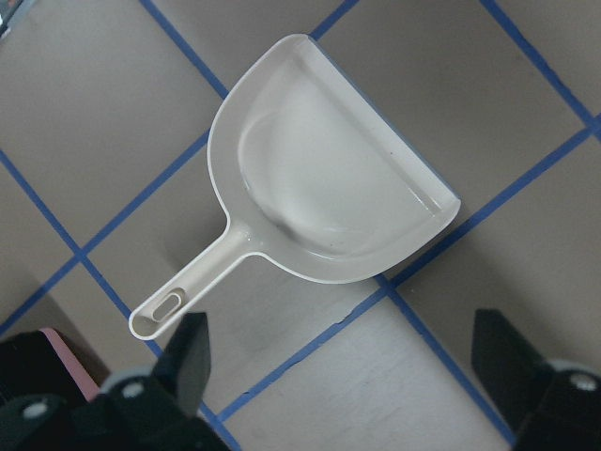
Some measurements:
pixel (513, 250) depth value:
412 millimeters
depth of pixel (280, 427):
459 millimeters
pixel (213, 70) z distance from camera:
442 millimeters
